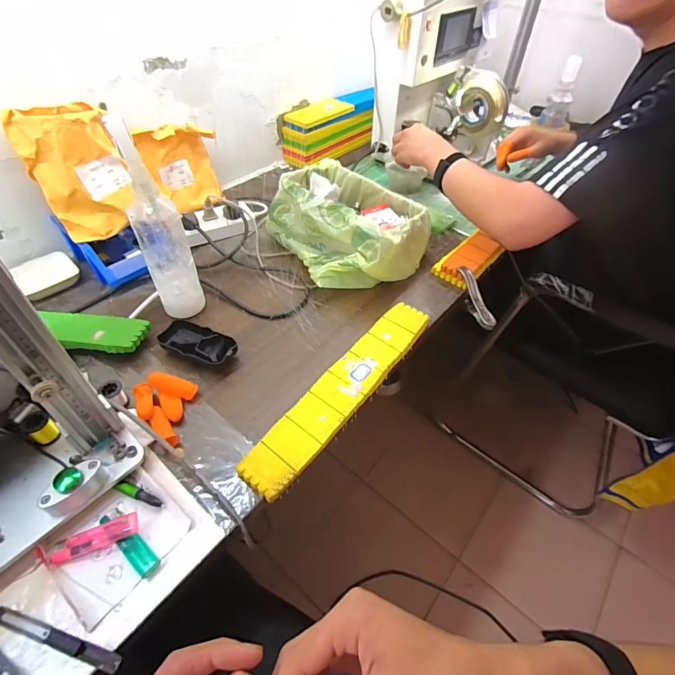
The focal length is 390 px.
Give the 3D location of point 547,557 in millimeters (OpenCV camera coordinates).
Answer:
(522, 545, 983)

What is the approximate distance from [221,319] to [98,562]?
1.101ft

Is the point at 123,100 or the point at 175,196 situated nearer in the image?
the point at 123,100

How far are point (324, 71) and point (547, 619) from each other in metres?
1.401

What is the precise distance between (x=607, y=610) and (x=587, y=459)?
334mm

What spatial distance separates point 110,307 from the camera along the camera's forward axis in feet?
2.045

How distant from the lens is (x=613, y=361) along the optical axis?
74.2cm

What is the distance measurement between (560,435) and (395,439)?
1.505ft

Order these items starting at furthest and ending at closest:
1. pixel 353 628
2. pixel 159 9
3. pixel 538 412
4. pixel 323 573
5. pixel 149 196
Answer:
pixel 538 412 > pixel 323 573 > pixel 159 9 > pixel 149 196 > pixel 353 628

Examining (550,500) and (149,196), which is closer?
(149,196)

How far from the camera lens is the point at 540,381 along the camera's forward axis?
2.958ft

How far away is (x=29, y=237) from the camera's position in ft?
2.076

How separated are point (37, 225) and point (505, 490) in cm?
122.2

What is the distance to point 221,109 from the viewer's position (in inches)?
30.39

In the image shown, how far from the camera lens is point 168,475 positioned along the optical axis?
1.435 ft

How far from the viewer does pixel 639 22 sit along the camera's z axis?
0.563 meters

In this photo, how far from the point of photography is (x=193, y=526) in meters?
0.402

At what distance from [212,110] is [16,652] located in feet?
2.756

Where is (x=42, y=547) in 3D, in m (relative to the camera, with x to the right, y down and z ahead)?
(-0.283, 0.201, 0.377)

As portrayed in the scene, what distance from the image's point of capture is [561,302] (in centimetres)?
73.6

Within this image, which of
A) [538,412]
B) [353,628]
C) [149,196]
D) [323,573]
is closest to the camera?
[353,628]

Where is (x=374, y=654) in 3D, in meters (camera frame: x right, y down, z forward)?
(0.020, 0.169, 0.213)

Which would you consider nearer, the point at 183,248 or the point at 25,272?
the point at 183,248
